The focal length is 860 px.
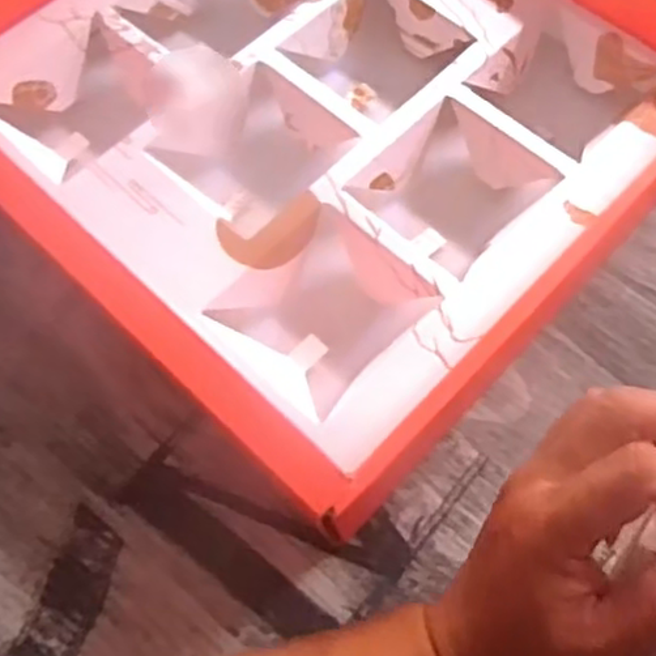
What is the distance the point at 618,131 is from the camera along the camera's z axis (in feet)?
1.489

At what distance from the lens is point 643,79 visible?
18.83 inches

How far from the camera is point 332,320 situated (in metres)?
0.466

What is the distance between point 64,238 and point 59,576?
16.0 cm

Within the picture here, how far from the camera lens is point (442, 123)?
482 millimetres

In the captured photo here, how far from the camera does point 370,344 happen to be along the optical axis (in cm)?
45.0

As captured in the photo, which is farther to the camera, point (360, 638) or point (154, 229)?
point (154, 229)

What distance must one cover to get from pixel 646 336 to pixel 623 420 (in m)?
0.142

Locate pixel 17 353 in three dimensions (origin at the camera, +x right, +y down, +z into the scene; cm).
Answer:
(-16.1, 1.1, 48.3)

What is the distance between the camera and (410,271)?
43.2 cm

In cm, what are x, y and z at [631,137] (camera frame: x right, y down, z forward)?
(16.9, -10.6, 45.1)

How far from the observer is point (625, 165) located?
17.52 inches

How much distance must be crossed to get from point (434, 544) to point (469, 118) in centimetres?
23.4

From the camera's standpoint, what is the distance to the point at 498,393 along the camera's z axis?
443 mm

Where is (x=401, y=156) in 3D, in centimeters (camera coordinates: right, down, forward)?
(4.4, -9.9, 48.2)

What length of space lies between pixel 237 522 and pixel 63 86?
0.284 m

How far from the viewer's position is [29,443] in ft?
1.521

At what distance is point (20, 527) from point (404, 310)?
0.701 ft

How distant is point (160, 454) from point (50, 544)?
2.50 inches
